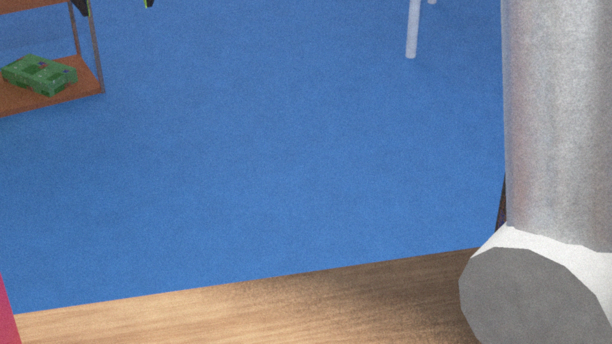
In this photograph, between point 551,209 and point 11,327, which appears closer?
point 551,209

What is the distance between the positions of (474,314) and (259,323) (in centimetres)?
20.9

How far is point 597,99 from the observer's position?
0.281 metres

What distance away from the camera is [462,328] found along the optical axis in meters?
0.520

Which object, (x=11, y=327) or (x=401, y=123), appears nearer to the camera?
(x=11, y=327)

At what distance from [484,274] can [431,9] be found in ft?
7.158

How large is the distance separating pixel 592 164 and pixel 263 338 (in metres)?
0.280

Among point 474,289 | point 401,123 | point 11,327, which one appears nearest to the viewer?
point 474,289

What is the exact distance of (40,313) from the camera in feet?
1.744

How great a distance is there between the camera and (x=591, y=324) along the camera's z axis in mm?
306

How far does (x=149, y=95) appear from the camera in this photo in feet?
6.559

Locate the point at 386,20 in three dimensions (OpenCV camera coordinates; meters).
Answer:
(0.239, -0.453, 2.363)

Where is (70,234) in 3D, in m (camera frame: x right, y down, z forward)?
(-0.462, 0.123, 1.555)

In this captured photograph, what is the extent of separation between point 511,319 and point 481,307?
0.54 inches

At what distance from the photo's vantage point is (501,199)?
0.476 m

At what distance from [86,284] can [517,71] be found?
4.154 feet

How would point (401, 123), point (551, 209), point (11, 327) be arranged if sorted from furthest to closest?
point (401, 123) > point (11, 327) > point (551, 209)

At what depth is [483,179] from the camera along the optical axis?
170.3 centimetres

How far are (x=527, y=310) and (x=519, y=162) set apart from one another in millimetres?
62

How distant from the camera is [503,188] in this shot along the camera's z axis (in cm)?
47.3

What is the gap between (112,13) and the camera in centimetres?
240.4

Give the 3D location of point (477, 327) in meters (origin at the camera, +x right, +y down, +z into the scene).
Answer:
(0.076, 0.068, 0.349)

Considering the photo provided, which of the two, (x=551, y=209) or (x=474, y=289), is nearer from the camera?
(x=551, y=209)
